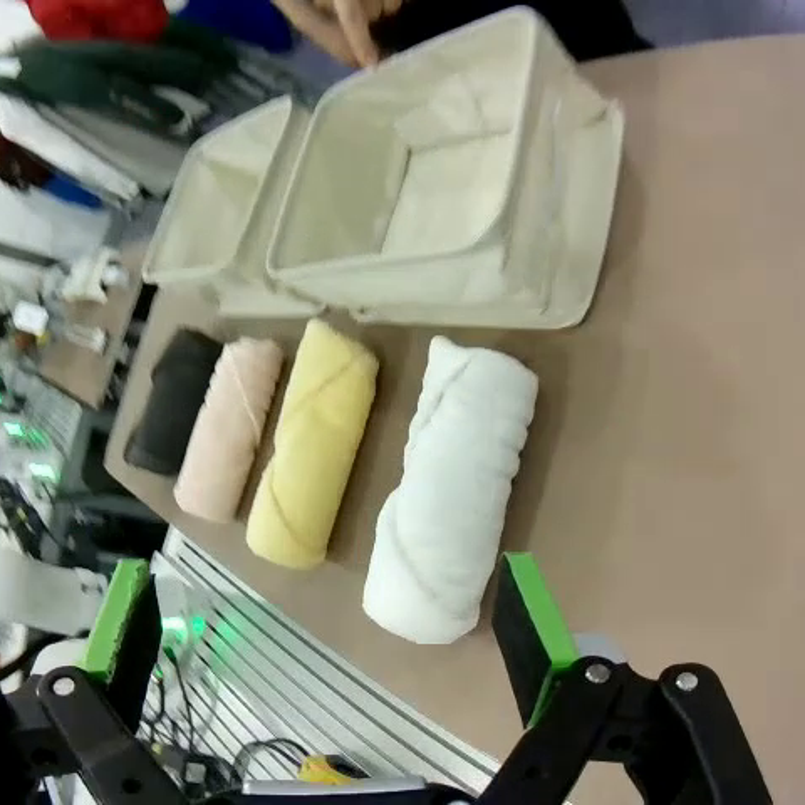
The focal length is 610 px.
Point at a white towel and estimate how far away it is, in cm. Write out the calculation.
Pixel: (443, 519)
Edges: (409, 640), (488, 350)
Size in the image = sqrt((488 - 409)^2 + (640 - 350)^2) = 301 px
Actual size ≈ 20.2 cm
Depth = focal length * actual size / size in the image = 610 * 20.2 / 301 = 40.9 cm
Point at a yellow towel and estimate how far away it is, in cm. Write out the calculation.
Pixel: (331, 381)
Edges: (279, 564), (346, 337)
Size in the image = sqrt((346 - 279)^2 + (564 - 337)^2) = 237 px
Actual size ≈ 20.8 cm
Depth = focal length * actual size / size in the image = 610 * 20.8 / 237 = 53.5 cm
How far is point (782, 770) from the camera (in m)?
0.235
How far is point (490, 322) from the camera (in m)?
0.483
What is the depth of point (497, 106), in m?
0.502
